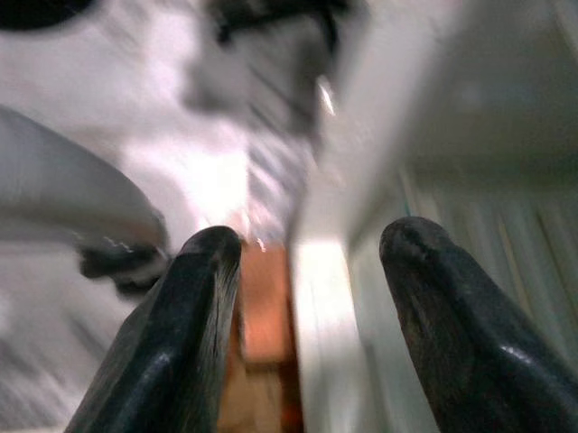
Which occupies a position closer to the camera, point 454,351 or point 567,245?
point 454,351

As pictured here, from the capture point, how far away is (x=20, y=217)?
25.0 centimetres

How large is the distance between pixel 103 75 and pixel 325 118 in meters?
0.77

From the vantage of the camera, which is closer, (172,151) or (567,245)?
(567,245)

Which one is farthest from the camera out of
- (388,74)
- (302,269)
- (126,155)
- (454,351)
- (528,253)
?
(126,155)

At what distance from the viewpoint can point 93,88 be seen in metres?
0.84

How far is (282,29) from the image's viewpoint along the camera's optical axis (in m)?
0.77

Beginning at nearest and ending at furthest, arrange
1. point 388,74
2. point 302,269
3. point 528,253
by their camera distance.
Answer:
point 388,74 → point 528,253 → point 302,269

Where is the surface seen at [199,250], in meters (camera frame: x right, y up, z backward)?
(-0.019, -0.008, -0.078)

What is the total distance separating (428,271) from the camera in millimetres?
74

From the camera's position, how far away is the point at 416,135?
0.28 meters

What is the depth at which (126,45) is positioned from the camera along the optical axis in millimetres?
835

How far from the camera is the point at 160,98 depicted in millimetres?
862

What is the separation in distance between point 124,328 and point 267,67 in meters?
0.84

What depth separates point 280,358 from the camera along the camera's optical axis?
614 millimetres

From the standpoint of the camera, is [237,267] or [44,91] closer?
[237,267]

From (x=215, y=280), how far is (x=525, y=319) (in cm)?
5.5

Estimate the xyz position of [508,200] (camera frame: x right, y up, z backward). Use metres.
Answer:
(0.182, 0.009, -0.299)

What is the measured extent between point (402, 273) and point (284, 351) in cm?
57.5

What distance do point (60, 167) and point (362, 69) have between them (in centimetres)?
22.4

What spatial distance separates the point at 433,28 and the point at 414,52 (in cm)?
1.7

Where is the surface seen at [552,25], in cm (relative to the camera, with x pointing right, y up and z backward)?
(13.4, 9.4, -18.5)

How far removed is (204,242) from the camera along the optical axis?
0.270ft
